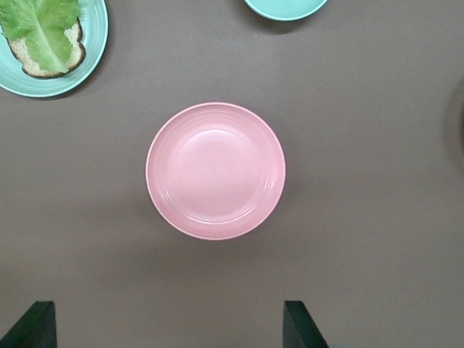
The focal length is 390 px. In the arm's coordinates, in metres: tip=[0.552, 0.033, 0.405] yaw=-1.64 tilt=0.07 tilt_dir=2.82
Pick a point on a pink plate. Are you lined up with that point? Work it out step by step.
Pink plate: pixel (215, 170)
Spot straight below the gripper: (192, 162)
Error right in the image: about 0.033 m
Error up in the image: about -0.012 m
Image right, in the arm's axes = (cos(yaw), sin(yaw)) = (cos(-1.64), sin(-1.64)) = (-0.069, -0.998)
Image up, in the arm's axes = (-sin(yaw), cos(yaw)) = (0.998, -0.069)
Move = error right * image right + error up * image up = 0.033 * (-0.069, -0.998) + (-0.012) * (0.998, -0.069) = (-0.014, -0.032) m
New position = tip + move = (0.552, 0.033) + (-0.014, -0.032) = (0.538, 0.001) m
Length of the move = sqrt((-0.014)^2 + (-0.032)^2) = 0.035 m
Lined up (within 0.02 m)? 0.035 >= 0.02, so no
